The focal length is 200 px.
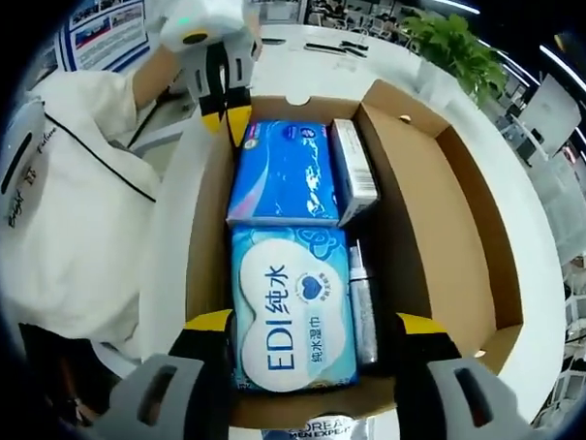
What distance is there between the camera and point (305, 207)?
174mm

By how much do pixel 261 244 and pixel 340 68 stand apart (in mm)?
592

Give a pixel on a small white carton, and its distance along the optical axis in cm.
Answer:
(354,176), 18.2 cm

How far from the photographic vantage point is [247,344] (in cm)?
11.6

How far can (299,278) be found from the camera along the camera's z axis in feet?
0.455

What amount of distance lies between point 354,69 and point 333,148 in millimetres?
485

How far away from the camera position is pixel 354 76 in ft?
1.484

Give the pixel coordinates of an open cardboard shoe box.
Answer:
(466, 211)

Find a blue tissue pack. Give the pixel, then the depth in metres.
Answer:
[287, 173], 0.187 metres

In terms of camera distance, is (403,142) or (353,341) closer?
(353,341)

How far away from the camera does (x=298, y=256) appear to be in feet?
0.481

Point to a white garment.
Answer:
[69,202]

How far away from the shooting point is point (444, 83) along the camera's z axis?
375mm

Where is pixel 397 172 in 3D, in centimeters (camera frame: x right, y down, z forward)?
(9.0, -4.1, 15.7)

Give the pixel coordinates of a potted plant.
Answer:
[456,47]

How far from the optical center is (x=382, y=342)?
0.468 feet

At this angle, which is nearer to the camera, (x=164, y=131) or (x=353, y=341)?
(x=353, y=341)

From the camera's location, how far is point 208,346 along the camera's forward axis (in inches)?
2.71

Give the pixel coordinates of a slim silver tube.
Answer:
(364, 303)

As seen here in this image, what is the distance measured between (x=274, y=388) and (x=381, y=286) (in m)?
0.126

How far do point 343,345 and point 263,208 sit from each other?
0.123 metres

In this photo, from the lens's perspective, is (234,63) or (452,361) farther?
(234,63)

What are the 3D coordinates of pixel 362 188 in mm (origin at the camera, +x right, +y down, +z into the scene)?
(63, -29, 175)
